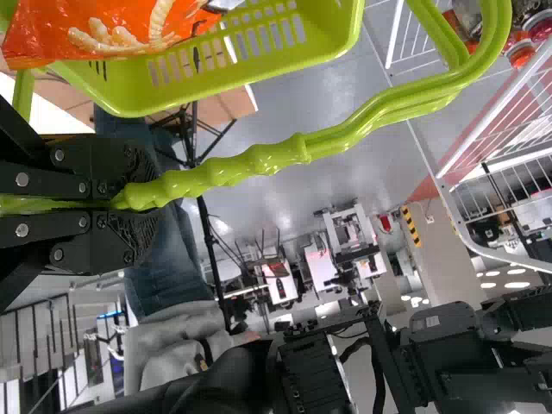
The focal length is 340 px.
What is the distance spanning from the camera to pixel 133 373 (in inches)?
41.19

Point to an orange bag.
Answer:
(113, 26)

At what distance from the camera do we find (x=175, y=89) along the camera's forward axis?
38.2 cm

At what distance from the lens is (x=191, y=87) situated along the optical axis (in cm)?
38.1

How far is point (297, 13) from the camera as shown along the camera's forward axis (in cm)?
36.6
